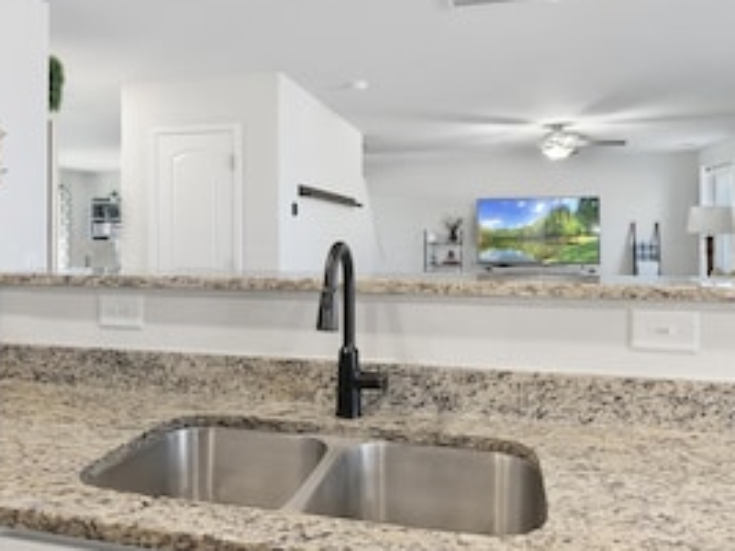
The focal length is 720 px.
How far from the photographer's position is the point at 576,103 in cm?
566

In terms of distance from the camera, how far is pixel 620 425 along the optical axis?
4.68 ft

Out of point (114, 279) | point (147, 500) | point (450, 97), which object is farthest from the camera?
point (450, 97)

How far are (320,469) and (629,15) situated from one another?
303cm

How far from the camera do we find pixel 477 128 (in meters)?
6.80

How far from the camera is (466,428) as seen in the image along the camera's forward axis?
1.41 m

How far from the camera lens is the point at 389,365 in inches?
61.4

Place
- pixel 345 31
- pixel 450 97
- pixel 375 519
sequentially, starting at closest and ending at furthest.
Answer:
pixel 375 519 → pixel 345 31 → pixel 450 97

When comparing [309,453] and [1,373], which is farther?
[1,373]

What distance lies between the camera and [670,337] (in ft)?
4.67

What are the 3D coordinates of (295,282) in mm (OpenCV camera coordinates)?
(-160, 11, 1585)

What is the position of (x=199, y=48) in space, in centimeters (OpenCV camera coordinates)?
(-95, -128, 396)

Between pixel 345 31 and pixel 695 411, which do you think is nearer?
pixel 695 411

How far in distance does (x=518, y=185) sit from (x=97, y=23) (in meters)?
6.47

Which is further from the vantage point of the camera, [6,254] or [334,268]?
[6,254]

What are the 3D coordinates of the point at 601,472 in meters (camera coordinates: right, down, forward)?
(0.36, 0.31, 1.17)

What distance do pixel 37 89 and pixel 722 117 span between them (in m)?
5.55

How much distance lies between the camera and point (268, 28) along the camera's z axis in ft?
12.0

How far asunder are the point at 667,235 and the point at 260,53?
6406 millimetres

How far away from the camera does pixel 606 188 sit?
350 inches

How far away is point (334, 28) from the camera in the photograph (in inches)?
144

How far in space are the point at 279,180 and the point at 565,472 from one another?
3717 mm

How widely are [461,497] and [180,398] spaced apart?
2.19 ft
